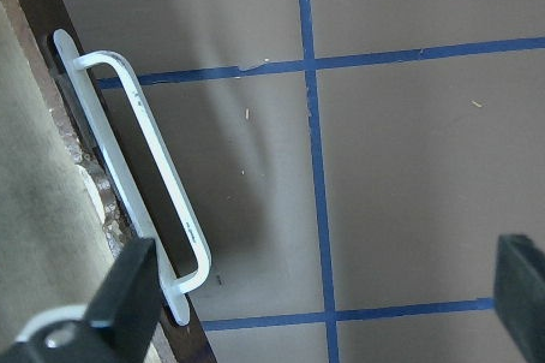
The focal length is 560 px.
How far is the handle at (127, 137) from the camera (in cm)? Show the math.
Actual size ≈ 16.2 cm
Opposite edges: (92, 53), (192, 288)
Size in the image = sqrt((192 - 92)^2 + (288 - 53)^2) = 255 px
Distance = focal length * actual size / size in the image = 560 * 16.2 / 255 = 35.6 cm
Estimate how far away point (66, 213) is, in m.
0.44
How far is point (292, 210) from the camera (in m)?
0.51
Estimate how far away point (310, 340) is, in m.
0.53
